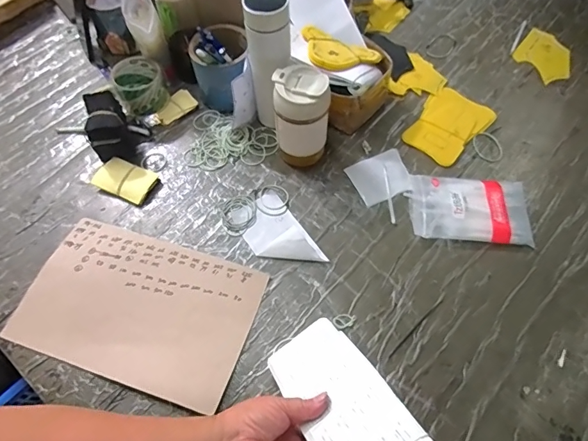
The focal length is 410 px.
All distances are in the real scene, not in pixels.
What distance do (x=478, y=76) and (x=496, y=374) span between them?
53.8 cm

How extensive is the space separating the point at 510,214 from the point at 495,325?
0.568ft

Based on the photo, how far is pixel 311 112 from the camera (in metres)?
0.590

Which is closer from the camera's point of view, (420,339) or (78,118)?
(420,339)

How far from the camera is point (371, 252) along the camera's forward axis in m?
0.622

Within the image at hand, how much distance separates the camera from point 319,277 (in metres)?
0.605

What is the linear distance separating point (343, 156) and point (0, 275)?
1.822 feet

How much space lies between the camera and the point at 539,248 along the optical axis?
2.007 feet

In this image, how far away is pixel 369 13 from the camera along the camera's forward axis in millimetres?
859

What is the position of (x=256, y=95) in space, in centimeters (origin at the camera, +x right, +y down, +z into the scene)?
(-6.3, -21.2, 70.1)

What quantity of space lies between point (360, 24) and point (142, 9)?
1.395 ft

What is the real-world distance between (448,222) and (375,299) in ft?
0.538

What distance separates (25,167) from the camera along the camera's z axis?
70.1 cm

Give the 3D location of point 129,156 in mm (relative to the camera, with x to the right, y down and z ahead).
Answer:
(-280, -109, 702)

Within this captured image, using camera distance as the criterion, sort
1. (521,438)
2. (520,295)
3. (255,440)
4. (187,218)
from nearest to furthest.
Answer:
(255,440), (521,438), (520,295), (187,218)

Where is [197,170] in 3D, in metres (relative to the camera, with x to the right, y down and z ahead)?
(-0.163, -0.085, 0.698)

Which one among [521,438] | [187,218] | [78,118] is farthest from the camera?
[78,118]

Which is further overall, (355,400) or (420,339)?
(420,339)

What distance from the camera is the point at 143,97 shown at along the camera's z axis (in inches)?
27.51

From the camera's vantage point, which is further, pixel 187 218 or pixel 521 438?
pixel 187 218

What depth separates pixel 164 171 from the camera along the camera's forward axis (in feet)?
2.282

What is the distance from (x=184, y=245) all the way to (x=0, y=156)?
1.234 ft

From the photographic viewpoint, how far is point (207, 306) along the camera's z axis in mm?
581
